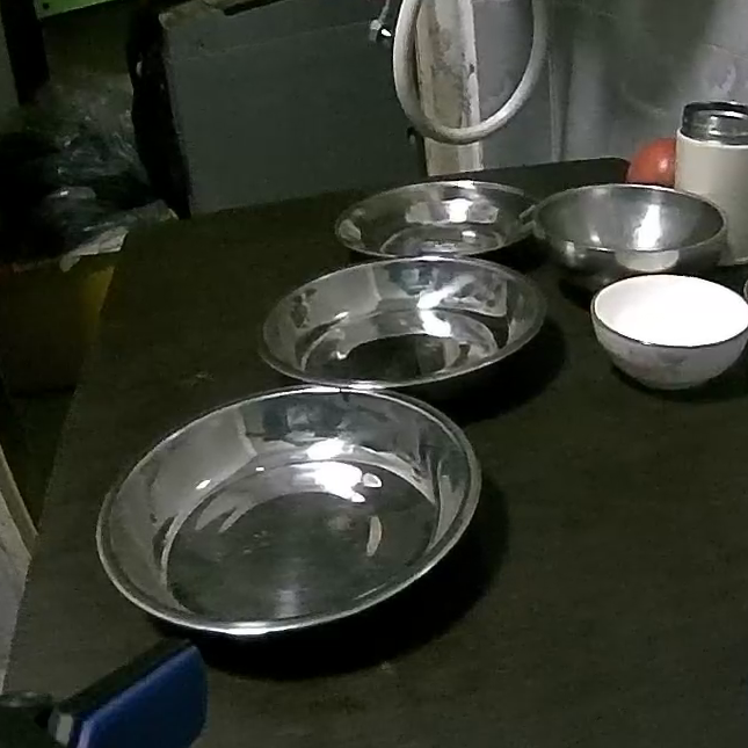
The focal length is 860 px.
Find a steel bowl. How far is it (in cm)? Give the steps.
Position in the image: (292, 507)
Opposite edges: (101, 560), (476, 460)
Span in pixels = sqrt((476 - 101)^2 + (560 - 460)^2) = 388 px
Actual span: about 16.4 cm
Distance = focal length * actual span / span in pixels = 860 * 16.4 / 388 = 36.4 cm
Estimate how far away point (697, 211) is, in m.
0.550
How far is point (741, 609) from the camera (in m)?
0.325
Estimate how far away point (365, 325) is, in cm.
53.1
